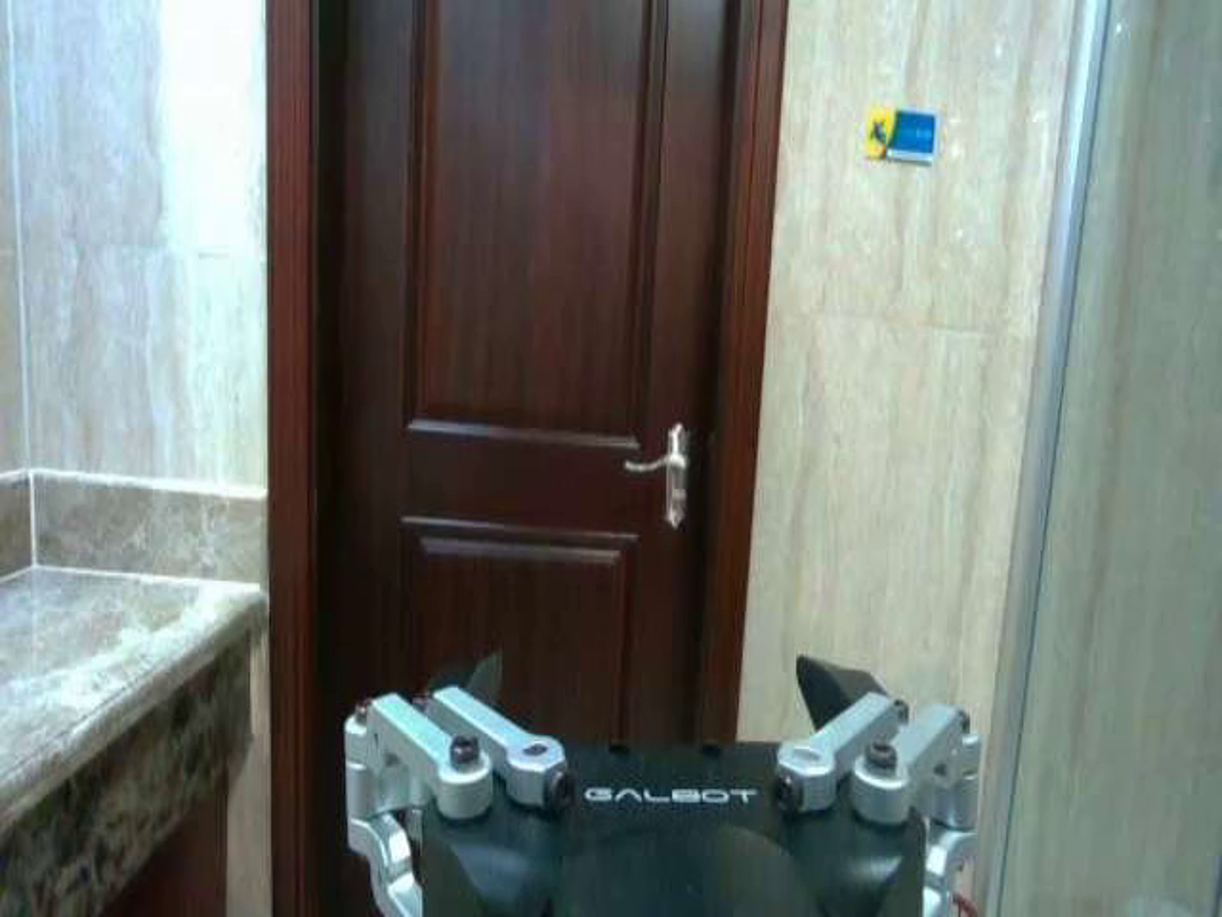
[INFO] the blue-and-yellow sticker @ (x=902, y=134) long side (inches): 4.7
